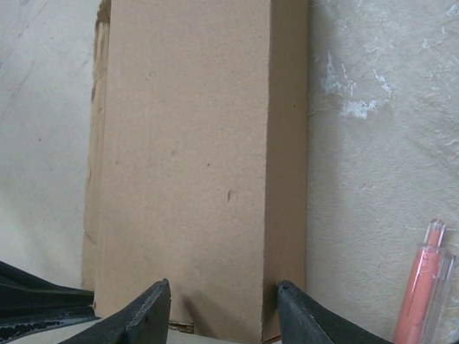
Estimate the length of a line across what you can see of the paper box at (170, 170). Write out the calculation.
True size ≈ 11.7 cm
Edges: (89, 169), (306, 173)
Size in pixels = √((306 − 89)² + (173 − 169)²) = 217 px
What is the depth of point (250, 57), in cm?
15.1
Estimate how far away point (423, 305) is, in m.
0.151
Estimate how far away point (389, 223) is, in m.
0.168
